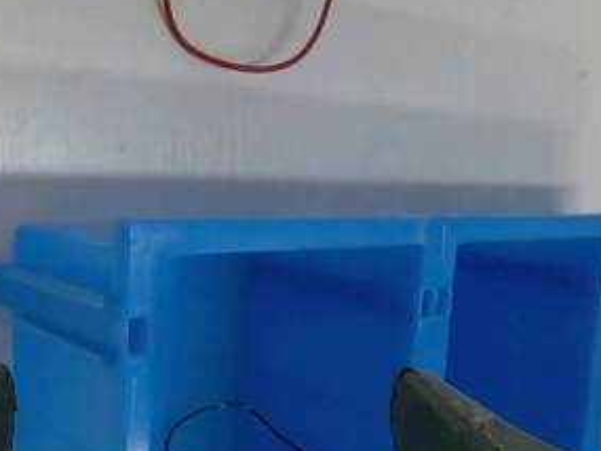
(1) Does pixel <262, 108> appear deeper in the image than pixel <420, 327>? Answer yes or no.
Solution: Yes
(2) Camera-to-pixel <281, 388> range?
Solution: Around 40.4 centimetres
(3) Is the distance from the camera to pixel <464, 296> greater than the distance to pixel <239, 302>? Answer yes or no.
Solution: Yes
(4) is pixel <104, 15> closer than 70 centimetres to the camera
Answer yes or no.
Solution: Yes
(5) Tell me the distance from the camera to pixel <5, 163>.
Solution: Around 32.9 centimetres
